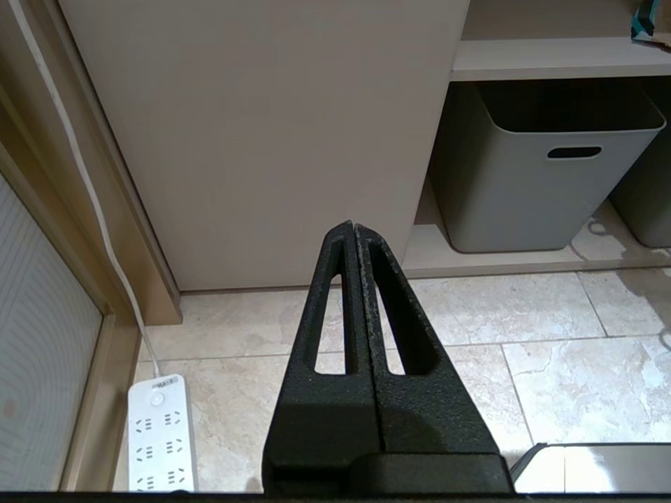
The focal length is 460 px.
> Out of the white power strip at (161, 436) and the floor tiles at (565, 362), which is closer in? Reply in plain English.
Comparing the white power strip at (161, 436) and the floor tiles at (565, 362), the smaller distance from the camera belongs to the white power strip.
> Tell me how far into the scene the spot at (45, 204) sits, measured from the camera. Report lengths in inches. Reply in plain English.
Relative to the camera, the spot at (45, 204) sits at a depth of 19.4 in.
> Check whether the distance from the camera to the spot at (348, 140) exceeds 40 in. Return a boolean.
False
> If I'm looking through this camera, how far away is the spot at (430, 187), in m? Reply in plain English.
From where the picture was taken, the spot at (430, 187) is about 0.970 m away.
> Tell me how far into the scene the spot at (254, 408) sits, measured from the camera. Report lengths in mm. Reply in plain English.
The spot at (254, 408) appears at a camera distance of 723 mm.
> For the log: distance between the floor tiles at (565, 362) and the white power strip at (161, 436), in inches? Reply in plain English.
A string stretched from the floor tiles at (565, 362) to the white power strip at (161, 436) would measure 26.6 in.
